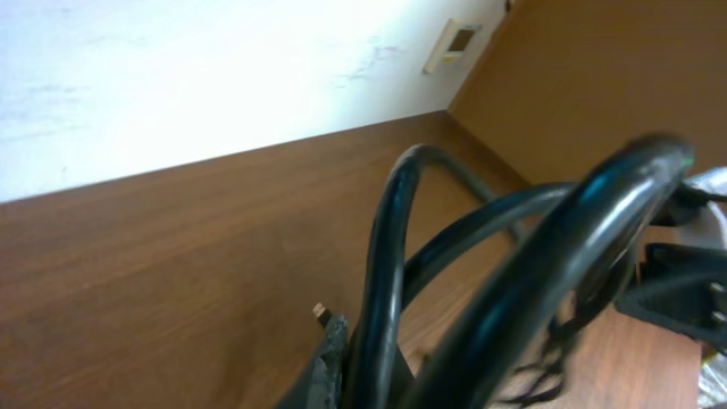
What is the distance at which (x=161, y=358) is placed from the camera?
1.241 feet

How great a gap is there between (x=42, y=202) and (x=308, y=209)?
338mm

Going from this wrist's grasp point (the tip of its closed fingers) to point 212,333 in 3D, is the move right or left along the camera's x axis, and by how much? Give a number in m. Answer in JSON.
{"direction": "left", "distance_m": 0.170}

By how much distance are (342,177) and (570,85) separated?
59.7cm

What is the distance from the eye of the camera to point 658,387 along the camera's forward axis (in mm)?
632

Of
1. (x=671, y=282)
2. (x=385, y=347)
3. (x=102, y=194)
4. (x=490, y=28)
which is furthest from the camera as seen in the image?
(x=490, y=28)

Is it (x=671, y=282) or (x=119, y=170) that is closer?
(x=671, y=282)

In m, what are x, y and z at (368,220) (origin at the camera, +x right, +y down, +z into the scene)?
(0.007, 0.027, 0.638)

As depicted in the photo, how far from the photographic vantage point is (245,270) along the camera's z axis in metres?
0.48

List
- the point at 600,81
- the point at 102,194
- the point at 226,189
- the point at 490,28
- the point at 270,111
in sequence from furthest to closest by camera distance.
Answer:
the point at 490,28
the point at 600,81
the point at 270,111
the point at 226,189
the point at 102,194

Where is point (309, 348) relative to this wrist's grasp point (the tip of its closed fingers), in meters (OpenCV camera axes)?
(-0.065, 0.140, 0.351)

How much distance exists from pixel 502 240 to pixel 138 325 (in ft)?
2.09

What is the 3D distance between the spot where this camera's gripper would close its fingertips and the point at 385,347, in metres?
0.02

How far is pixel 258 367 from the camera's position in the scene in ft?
1.34

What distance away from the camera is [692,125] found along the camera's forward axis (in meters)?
0.73

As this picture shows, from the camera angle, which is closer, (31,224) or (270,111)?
(31,224)

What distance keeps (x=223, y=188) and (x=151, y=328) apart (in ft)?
0.77

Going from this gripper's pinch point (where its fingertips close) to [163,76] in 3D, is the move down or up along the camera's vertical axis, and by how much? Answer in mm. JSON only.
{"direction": "up", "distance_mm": 189}

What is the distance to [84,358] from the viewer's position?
354mm

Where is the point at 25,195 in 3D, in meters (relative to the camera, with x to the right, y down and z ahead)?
(-0.403, -0.011, 0.434)

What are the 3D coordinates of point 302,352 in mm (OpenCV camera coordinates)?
(-73, 176, 439)

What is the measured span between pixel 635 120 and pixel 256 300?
2.789 feet

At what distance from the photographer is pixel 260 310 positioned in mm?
454

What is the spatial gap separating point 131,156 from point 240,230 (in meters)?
0.17

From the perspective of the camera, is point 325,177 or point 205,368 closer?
point 205,368

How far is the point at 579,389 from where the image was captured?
563 millimetres

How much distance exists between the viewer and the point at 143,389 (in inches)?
13.97
